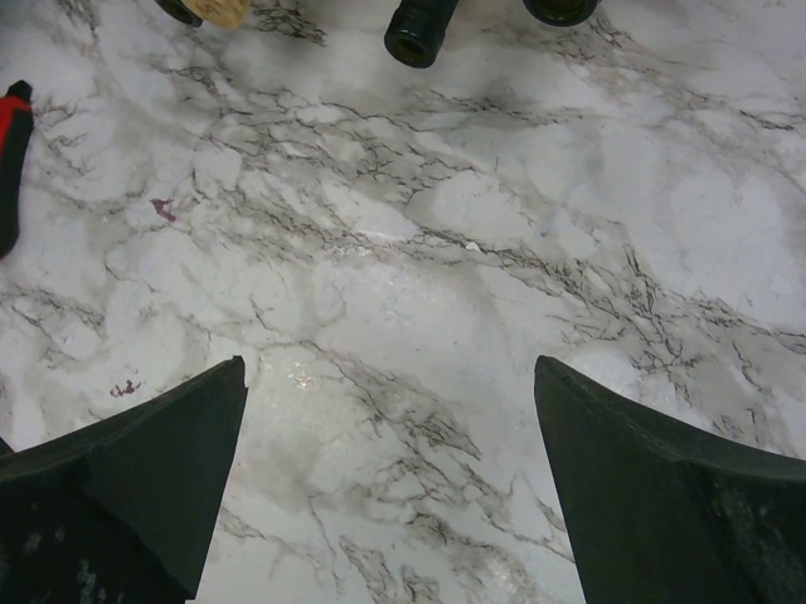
(1) How much further along its pointing direction must the tool tip go to reach the level of the red box cutter (centimeters)?
Solution: 22.7
(2) The gripper needs to line up with the red box cutter; what side-to-side move does that take (centimeters)?
Solution: left by 30.6
